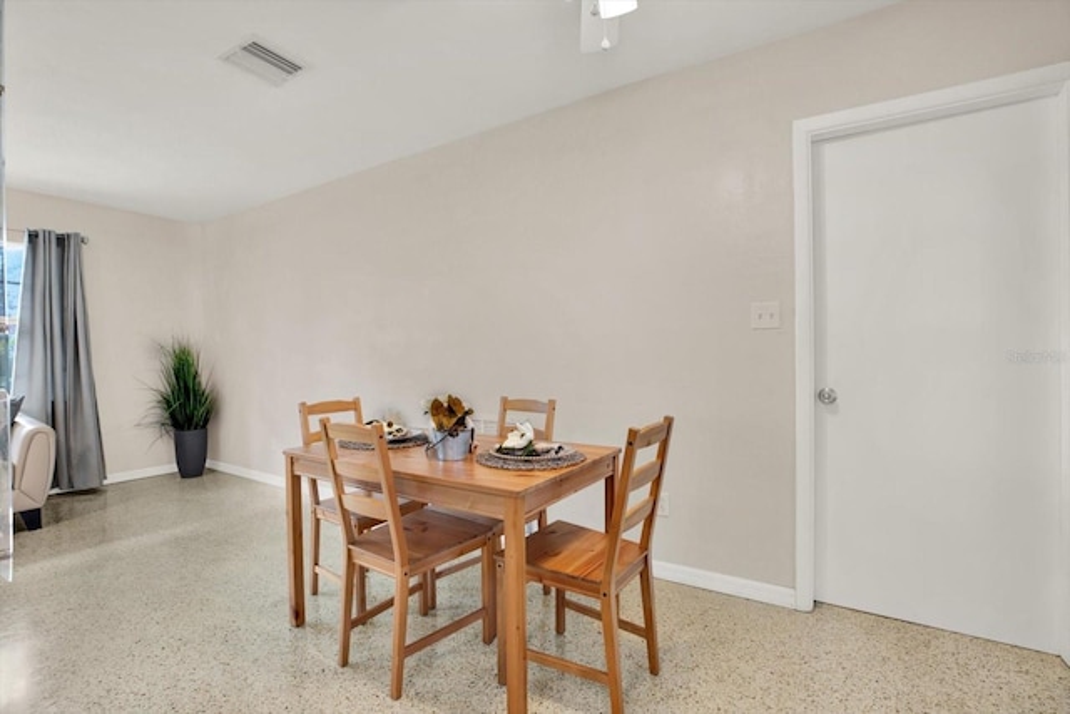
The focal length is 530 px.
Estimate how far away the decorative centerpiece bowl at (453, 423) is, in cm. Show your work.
Edges: (449, 394), (449, 461)
Real size ≈ 25.2 cm
Apparent size = 461 − 394 = 67 px
Depth = focal length × real size / apparent size = 530 × 25.2 / 67 = 199.3 cm
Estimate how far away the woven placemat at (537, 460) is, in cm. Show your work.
Edges: (476, 462), (585, 459)
Real size ≈ 38.3 cm
Apparent size = √((585 − 476)² + (462 − 459)²) = 109 px
Depth = focal length × real size / apparent size = 530 × 38.3 / 109 = 186.2 cm
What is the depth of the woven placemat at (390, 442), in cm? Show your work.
Edges: (339, 447), (429, 439)
Real size ≈ 38.3 cm
Apparent size = √((429 − 339)² + (447 − 439)²) = 90 px
Depth = focal length × real size / apparent size = 530 × 38.3 / 90 = 225.5 cm
